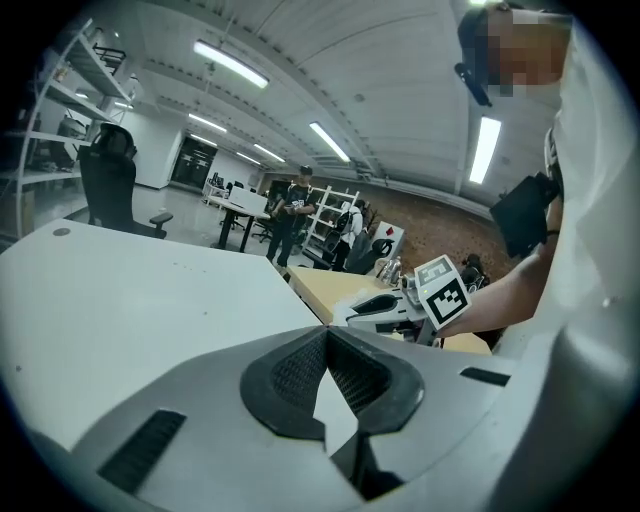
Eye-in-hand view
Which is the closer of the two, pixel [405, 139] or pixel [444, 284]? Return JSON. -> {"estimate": "pixel [444, 284]"}
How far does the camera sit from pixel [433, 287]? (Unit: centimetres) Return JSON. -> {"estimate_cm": 16.9}
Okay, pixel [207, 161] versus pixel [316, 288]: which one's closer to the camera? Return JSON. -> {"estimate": "pixel [316, 288]"}
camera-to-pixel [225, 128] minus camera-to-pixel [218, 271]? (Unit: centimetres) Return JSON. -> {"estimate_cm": 308.0}
